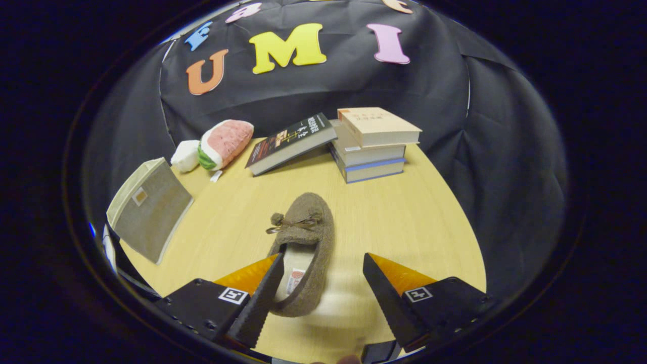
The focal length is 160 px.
### how far between the watermelon-slice plush at x=217, y=144 and the wooden table at x=404, y=222
(in centimeters) Answer in a sentence.
In the real scene, the watermelon-slice plush at x=217, y=144 and the wooden table at x=404, y=222 are separated by 57.1 cm, point to point.

### Is it more than 30 cm from the camera to the dark book at x=290, y=144? (Y/N)
Y

### does the spot at x=194, y=209 sit closer to the lens than the watermelon-slice plush at x=217, y=144 does
(Y/N)
Y

